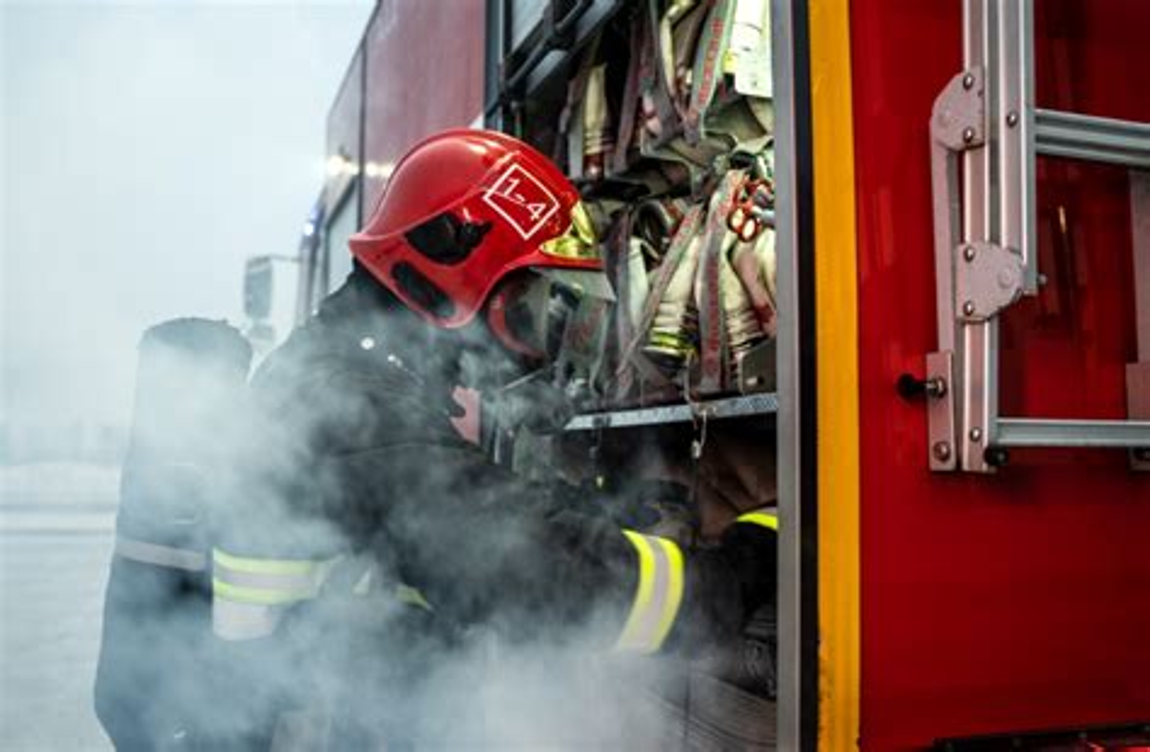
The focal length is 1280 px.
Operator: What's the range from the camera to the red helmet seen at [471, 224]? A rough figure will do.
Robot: 174 cm from the camera.
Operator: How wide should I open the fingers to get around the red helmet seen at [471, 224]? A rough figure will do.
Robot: That'd be about 24 cm.
